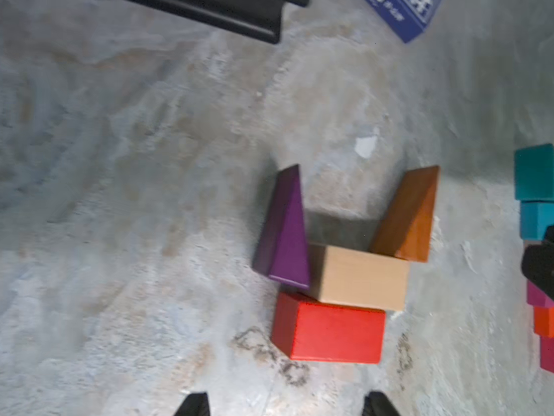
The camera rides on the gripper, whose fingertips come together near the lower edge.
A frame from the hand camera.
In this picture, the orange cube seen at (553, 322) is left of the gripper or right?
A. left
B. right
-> B
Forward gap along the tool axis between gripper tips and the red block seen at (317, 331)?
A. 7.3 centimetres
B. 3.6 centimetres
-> A
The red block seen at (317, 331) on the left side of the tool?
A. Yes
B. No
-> B
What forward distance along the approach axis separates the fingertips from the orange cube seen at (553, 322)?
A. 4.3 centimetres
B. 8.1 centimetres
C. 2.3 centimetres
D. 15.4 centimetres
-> D
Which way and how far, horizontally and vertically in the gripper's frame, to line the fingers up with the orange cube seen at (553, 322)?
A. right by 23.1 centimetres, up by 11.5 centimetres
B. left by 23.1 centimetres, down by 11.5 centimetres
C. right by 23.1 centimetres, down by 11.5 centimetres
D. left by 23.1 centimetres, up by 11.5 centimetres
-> C
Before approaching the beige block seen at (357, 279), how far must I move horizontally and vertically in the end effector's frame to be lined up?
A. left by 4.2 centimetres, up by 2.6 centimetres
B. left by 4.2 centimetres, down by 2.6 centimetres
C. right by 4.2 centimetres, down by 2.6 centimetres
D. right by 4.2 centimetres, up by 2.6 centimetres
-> C
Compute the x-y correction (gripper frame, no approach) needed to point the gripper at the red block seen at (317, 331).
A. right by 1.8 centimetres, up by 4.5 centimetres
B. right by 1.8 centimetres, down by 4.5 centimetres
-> B
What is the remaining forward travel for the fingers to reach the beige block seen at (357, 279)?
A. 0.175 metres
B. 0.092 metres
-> B
